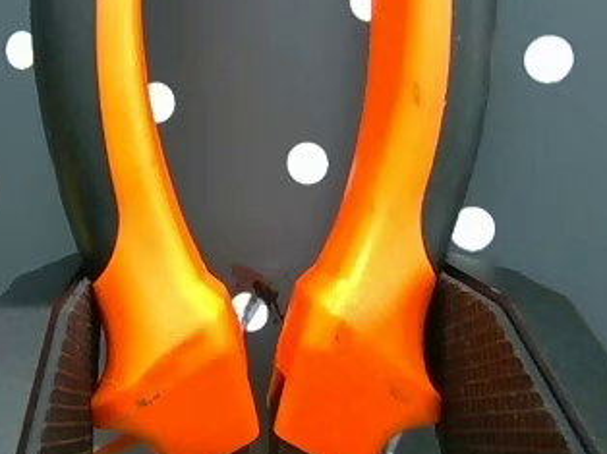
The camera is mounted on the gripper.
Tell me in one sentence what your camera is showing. A hand tool with two orange and black handles sits between the gripper's two ribbed fingers, above a dark grey surface with white dots.
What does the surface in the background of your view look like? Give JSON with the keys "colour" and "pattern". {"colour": "dark grey", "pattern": "white polka dots"}
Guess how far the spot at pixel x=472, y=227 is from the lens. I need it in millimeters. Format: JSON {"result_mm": 106}
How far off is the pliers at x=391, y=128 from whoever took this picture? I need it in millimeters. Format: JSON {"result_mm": 87}
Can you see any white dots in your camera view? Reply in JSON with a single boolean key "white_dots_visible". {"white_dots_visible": true}
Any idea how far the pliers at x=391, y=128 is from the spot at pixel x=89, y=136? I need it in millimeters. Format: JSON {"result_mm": 33}
